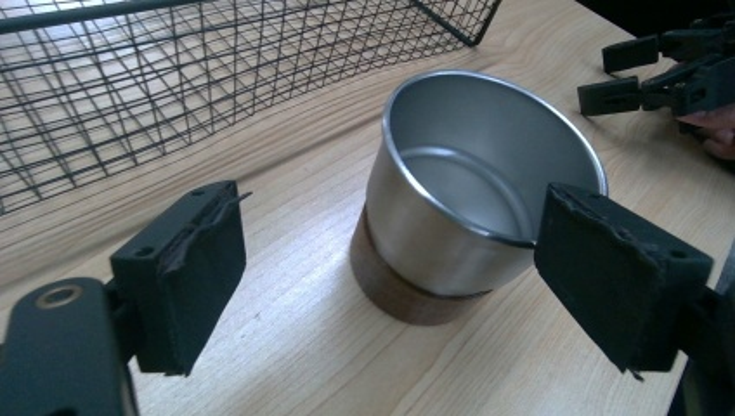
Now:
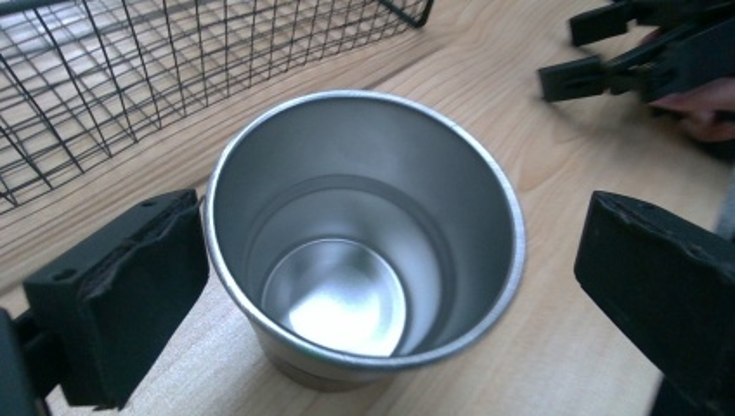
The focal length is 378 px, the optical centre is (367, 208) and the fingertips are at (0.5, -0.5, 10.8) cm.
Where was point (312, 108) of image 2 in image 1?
[434, 82]
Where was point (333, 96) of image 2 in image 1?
[450, 74]
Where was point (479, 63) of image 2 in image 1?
[525, 79]
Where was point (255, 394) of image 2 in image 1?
[352, 323]
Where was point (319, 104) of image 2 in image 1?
[440, 80]
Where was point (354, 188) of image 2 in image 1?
[443, 159]
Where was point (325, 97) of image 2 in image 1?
[444, 75]
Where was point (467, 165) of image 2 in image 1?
[553, 136]
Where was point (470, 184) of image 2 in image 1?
[553, 152]
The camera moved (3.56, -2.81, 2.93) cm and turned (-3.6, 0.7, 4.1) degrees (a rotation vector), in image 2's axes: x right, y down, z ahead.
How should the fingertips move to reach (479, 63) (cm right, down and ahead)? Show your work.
Same point in image 1: (525, 79)
Lens distortion: small
Without the rotation = (525, 79) rotated by (3.6, -0.7, -4.1) degrees = (513, 41)
Parallax in x = 513 − 479 = 34 px
Pixels from centre = 513 − 367 = 146 px
Depth = (focal length × move right − pixels from centre × move ahead) / parallax = (378 × 3.56 − 146 × 2.93) / 34 = (1345.68 − 427.78) / 34 = 917.9 / 34 = 27.0 cm
Right of the camera = (x − centre x) × depth / focal length = (479 − 367) × 27.0 / 378 = 8.0 cm
Down from the camera = (y − centre y) × depth / focal length = (63 − 208) × 27.0 / 378 = -10.4 cm
From the fingertips = (right, down, depth) − fingertips = (8.0, -10.4, 27.0) − (0.5, -0.5, 10.8) = (7.5, -9.9, 16.2) cm
Between the fingers? no
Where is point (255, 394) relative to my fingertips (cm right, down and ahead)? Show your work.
Same point in image 1: (352, 323)
Lens distortion: small
Without the rotation = (352, 323) rotated by (3.6, -0.7, -4.1) degrees = (355, 298)
Parallax in x = 355 − 255 = 100 px
Pixels from centre = 355 − 367 = -12 px
Depth = (focal length × move right − pixels from centre × move ahead) / parallax = (378 × 3.56 − (-12) × 2.93) / 100 = (1345.68 − (-35.16)) / 100 = 1380.84 / 100 = 13.8 cm
Right of the camera = (x − centre x) × depth / focal length = (255 − 367) × 13.8 / 378 = -4.1 cm
Down from the camera = (y − centre y) × depth / focal length = (394 − 208) × 13.8 / 378 = 6.8 cm
From the fingertips = (right, down, depth) − fingertips = (-4.1, 6.8, 13.8) − (0.5, -0.5, 10.8) = (-4.6, 7.3, 3.0) cm
Between the fingers? no
